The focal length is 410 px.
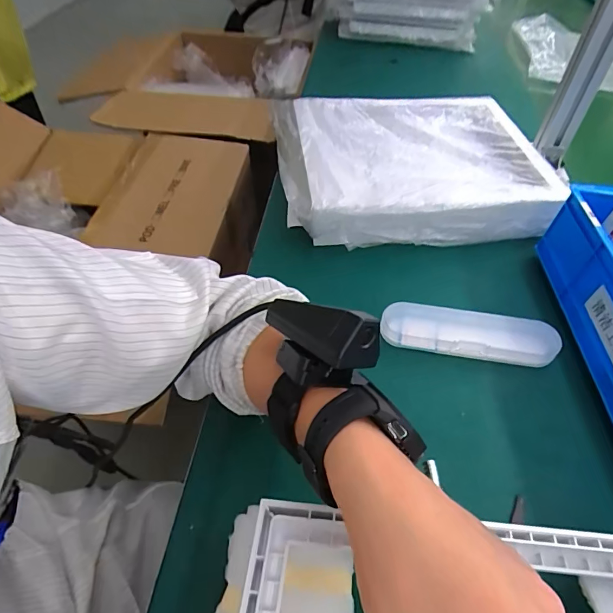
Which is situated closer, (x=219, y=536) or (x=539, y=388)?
(x=219, y=536)

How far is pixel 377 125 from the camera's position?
2.081 feet

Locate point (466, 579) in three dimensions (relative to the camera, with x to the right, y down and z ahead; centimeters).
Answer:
(6.2, 10.5, 14.6)

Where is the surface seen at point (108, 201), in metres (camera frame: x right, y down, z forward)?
(-0.358, -0.188, 0.811)

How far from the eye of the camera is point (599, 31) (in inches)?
20.13

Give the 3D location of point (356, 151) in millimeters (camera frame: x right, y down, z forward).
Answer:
(73, -217, 600)

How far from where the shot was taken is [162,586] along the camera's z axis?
11.25 inches

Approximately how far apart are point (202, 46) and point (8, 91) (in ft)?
1.914

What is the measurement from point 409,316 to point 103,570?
1.337 ft

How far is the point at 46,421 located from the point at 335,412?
1.450 ft

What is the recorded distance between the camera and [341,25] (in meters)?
1.074

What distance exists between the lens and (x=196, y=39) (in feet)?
4.651

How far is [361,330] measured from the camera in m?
0.215

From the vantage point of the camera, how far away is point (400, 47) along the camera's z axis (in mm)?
989

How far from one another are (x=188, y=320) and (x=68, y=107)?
3.567ft

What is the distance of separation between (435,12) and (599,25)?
0.510m

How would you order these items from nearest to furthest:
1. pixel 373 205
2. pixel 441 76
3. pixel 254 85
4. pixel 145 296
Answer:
1. pixel 145 296
2. pixel 373 205
3. pixel 441 76
4. pixel 254 85

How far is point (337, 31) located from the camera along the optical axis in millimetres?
1095

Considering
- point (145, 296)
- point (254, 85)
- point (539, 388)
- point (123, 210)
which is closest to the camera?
point (145, 296)

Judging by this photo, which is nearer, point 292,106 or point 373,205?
point 373,205

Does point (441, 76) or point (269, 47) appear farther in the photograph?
point (269, 47)

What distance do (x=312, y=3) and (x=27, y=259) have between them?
1.773 meters

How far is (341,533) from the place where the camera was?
257 millimetres
